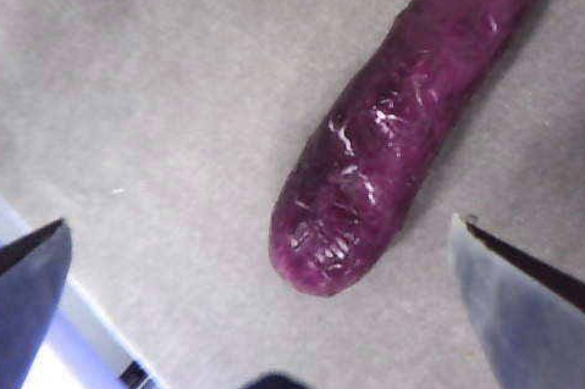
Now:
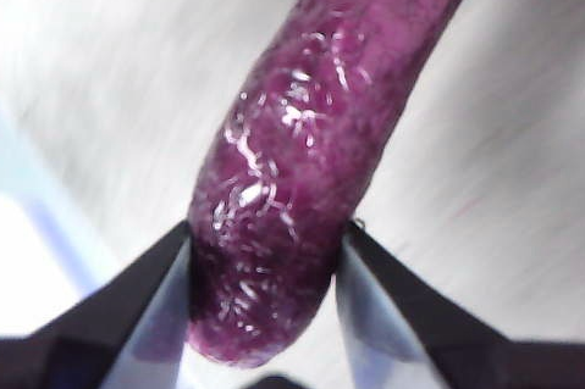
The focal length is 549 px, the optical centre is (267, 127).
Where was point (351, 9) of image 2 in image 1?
moved
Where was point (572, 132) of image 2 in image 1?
[563, 35]
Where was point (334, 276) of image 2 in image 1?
on the gripper
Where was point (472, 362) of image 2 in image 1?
on the gripper
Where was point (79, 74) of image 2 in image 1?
out of view
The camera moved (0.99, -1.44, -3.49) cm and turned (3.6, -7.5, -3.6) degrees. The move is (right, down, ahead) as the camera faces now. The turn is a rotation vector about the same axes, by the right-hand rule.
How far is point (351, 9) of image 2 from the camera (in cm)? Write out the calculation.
Match in image 1: it moved, so can't triangulate
Estimated depth ≈ 11.0 cm
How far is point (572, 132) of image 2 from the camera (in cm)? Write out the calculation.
Match in image 1: (563, 35)
Lens distortion: small
Corrected for the turn = (563, 35) rotated by (-3.6, 7.5, 3.6) degrees = (665, 86)
Shift in x = 665 - 572 = 93 px
Pixels from centre = 665 - 267 = 398 px
Depth = (focal length · move right - pixels from centre · move ahead) / shift = (549 · 0.99 - 398 · (-3.49)) / 93 = (543.51 - (-1389.02)) / 93 = 1932.53 / 93 = 20.8 cm
